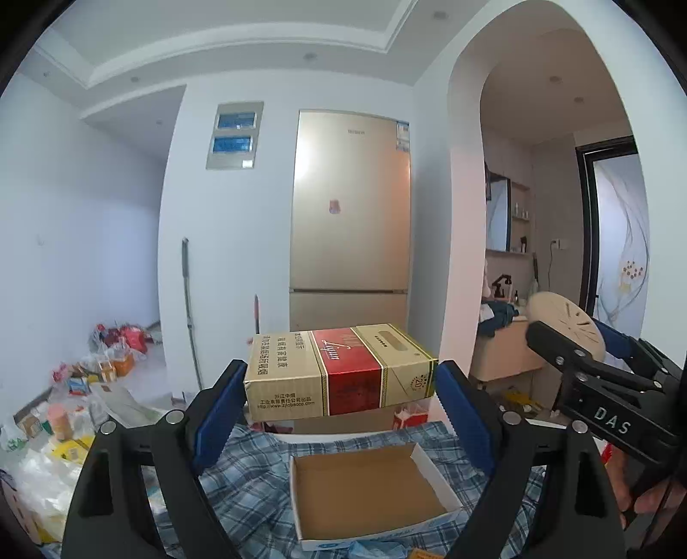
measured distance point (430, 70) to the open cardboard tray at pixel (369, 495) (cm) = 211.1
the open cardboard tray at pixel (369, 495) depth value (cm) = 34.7
straight-line distance point (323, 173) to point (442, 234) (cm) = 72.6
viewer distance to point (373, 136) (cm) = 105.9
point (396, 385)–point (478, 463) distance (cm) = 5.3
